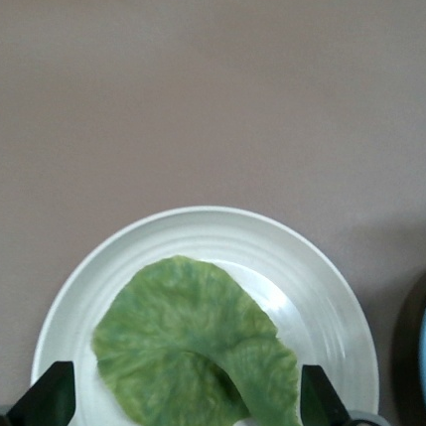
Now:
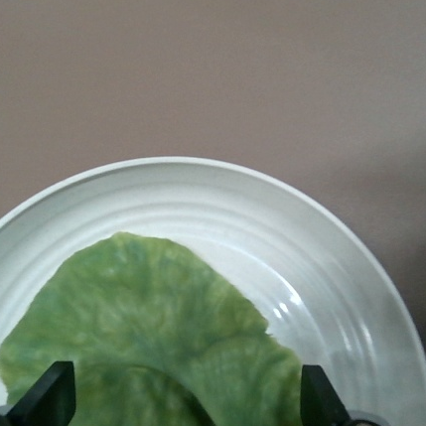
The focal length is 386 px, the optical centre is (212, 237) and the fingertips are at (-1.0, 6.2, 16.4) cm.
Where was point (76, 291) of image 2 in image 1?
[148, 296]
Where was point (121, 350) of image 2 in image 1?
[177, 340]
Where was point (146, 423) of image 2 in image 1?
[193, 389]
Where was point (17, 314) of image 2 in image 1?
[104, 307]
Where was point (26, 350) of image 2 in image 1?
[113, 333]
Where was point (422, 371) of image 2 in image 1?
[374, 373]
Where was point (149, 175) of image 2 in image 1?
[203, 217]
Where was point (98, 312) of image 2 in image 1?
[164, 312]
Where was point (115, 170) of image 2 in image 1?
[180, 212]
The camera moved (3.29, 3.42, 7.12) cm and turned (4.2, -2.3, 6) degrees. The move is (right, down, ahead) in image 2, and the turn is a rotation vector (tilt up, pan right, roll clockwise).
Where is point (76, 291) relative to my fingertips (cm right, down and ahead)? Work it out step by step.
In image 1: (148, 296)
Lens distortion: small
Corrected for the turn = (148, 296) rotated by (-4.2, 2.3, -6) degrees = (171, 331)
Parallax in x = 171 - 76 = 95 px
Pixels from centre = 171 - 212 = -41 px
Depth = (focal length * move right - pixels from centre * move ahead) / parallax = (386 * 3.29 - (-41) * 7.12) / 95 = (1269.94 - (-291.92)) / 95 = 1561.86 / 95 = 16.4 cm
Right of the camera = (x - centre x) * depth / focal length = (76 - 212) * 16.4 / 386 = -5.8 cm
Down from the camera = (y - centre y) * depth / focal length = (291 - 237) * 16.4 / 386 = 2.3 cm
From the fingertips = (right, down, depth) - fingertips = (-5.8, 2.3, 16.4) - (-1.0, 6.2, 16.4) = (-4.8, -3.9, 0.0) cm
Between the fingers? no
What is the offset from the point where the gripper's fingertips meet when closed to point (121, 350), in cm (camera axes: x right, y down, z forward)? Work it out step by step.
In image 1: (177, 340)
Lens distortion: small
Corrected for the turn = (177, 340) rotated by (-4.2, 2.3, -6) degrees = (205, 373)
Parallax in x = 205 - 121 = 84 px
Pixels from centre = 205 - 212 = -7 px
Depth = (focal length * move right - pixels from centre * move ahead) / parallax = (386 * 3.29 - (-7) * 7.12) / 84 = (1269.94 - (-49.84)) / 84 = 1319.78 / 84 = 15.7 cm
Right of the camera = (x - centre x) * depth / focal length = (121 - 212) * 15.7 / 386 = -3.7 cm
Down from the camera = (y - centre y) * depth / focal length = (350 - 237) * 15.7 / 386 = 4.6 cm
From the fingertips = (right, down, depth) - fingertips = (-3.7, 4.6, 15.7) - (-1.0, 6.2, 16.4) = (-2.7, -1.6, -0.7) cm
Between the fingers? maybe
